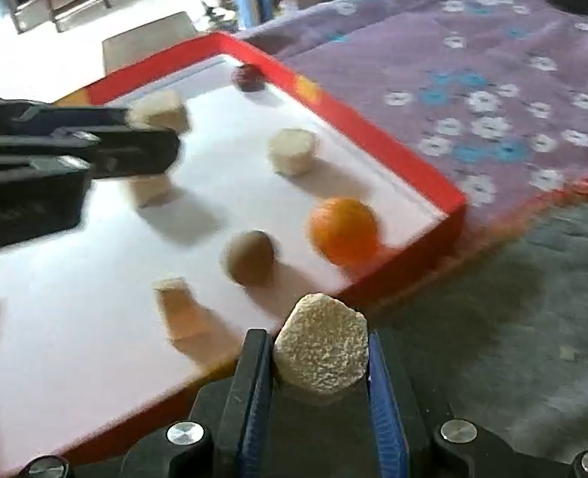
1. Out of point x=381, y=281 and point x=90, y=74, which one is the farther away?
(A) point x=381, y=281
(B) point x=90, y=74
B
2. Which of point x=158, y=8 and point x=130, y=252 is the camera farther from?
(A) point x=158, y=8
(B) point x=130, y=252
A
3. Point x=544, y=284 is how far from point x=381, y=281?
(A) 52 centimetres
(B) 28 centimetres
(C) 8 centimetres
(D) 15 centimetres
C
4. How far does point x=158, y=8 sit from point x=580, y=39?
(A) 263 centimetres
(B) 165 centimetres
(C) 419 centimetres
A
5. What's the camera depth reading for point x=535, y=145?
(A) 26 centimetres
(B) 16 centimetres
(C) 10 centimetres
A
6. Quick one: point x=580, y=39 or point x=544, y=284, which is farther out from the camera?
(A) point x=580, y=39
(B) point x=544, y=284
A
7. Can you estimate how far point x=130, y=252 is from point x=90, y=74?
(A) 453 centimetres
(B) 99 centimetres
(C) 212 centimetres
C
